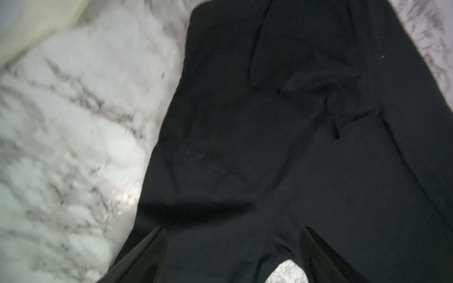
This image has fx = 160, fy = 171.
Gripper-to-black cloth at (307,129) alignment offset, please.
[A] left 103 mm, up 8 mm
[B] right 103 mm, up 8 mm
[B]
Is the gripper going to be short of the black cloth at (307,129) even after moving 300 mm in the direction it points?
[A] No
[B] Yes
[A]
